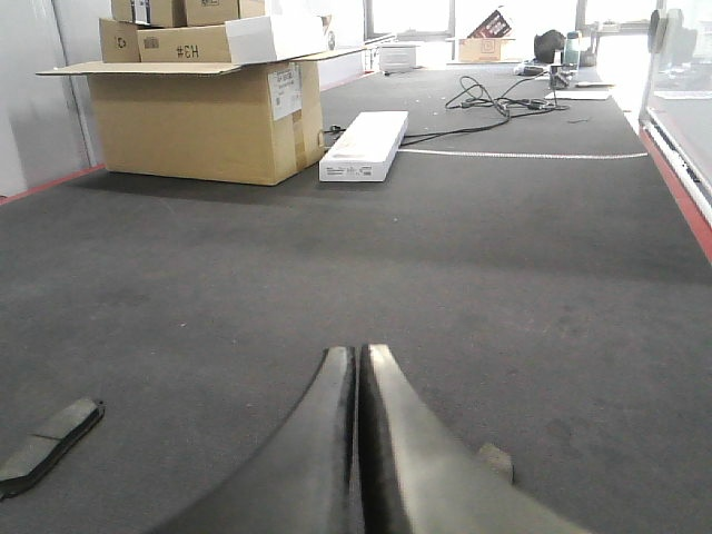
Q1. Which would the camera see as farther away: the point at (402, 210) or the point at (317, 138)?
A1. the point at (317, 138)

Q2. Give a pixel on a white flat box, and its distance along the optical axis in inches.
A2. (364, 146), 49.0 inches

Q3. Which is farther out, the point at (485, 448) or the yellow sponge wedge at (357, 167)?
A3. no yellow sponge wedge in view

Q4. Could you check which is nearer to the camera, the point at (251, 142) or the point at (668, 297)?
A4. the point at (668, 297)

